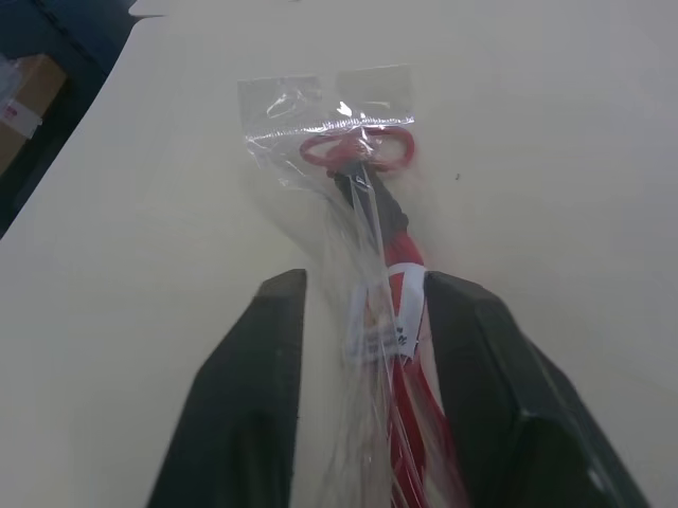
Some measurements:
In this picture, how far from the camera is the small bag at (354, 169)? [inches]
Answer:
5.6
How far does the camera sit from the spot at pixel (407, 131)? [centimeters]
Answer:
14.1
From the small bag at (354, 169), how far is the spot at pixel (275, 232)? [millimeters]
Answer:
35
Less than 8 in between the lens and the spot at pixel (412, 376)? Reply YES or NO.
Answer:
YES.
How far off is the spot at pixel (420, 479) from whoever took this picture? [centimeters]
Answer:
8.9
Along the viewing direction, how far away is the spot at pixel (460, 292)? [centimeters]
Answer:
8.1
